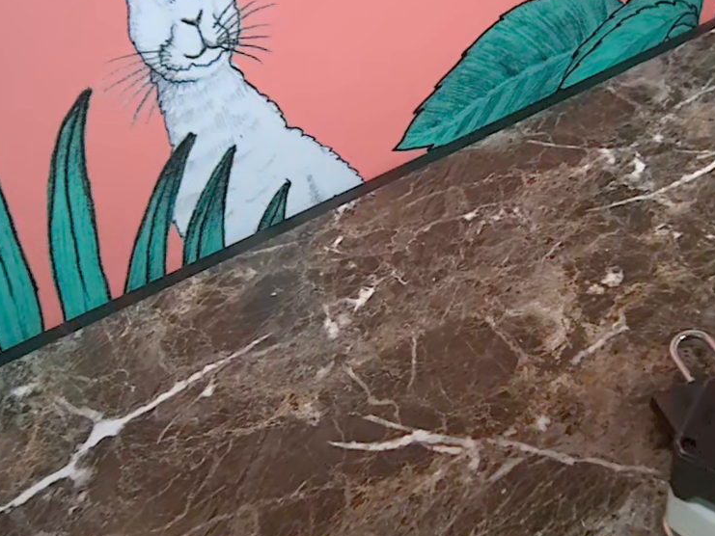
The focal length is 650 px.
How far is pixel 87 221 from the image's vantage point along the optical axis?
0.468 metres

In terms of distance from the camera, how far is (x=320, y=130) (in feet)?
1.646

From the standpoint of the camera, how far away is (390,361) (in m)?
0.384

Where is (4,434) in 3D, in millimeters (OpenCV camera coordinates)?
(-195, 90, 411)

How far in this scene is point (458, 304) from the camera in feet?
1.316

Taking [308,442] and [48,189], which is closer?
[308,442]

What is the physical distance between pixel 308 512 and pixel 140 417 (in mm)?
122

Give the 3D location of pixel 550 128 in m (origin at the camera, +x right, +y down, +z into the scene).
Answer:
(0.156, -0.104, 0.504)

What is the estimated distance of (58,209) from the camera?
1.497 feet

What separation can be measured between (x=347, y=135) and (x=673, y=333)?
0.280 m

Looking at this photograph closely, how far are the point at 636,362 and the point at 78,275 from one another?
0.372 meters

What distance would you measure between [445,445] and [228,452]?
0.387ft

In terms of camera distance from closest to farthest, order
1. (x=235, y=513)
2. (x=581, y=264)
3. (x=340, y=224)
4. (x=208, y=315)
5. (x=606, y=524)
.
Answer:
1. (x=606, y=524)
2. (x=235, y=513)
3. (x=581, y=264)
4. (x=208, y=315)
5. (x=340, y=224)

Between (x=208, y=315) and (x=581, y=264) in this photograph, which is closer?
(x=581, y=264)

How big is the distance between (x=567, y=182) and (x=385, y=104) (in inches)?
6.01

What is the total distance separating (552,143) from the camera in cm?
49.0

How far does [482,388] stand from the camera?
0.356 metres

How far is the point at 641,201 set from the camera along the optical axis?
1.401 feet

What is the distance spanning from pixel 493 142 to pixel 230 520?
318 mm

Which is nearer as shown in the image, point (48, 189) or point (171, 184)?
point (48, 189)

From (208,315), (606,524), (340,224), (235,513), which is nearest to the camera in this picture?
(606,524)

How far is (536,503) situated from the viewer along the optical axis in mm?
304

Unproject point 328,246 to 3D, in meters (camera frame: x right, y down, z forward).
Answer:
(-0.016, -0.013, 0.463)
